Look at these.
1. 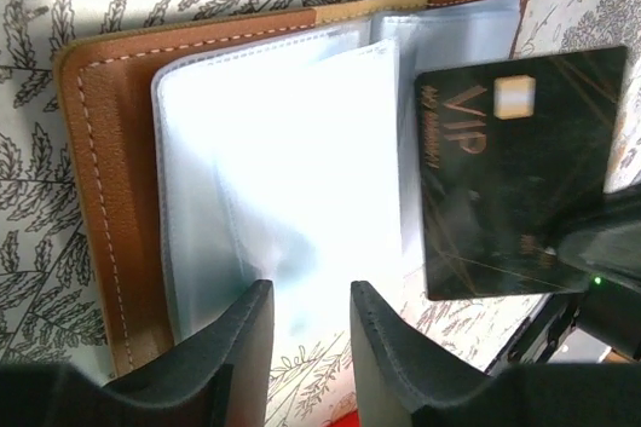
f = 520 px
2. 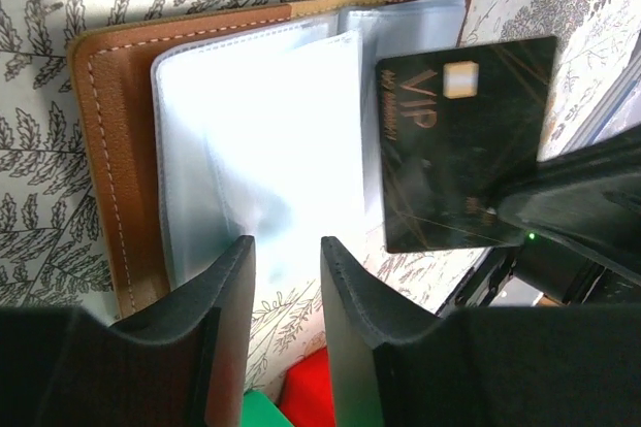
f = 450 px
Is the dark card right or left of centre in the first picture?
Right.
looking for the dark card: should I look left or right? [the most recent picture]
Right.
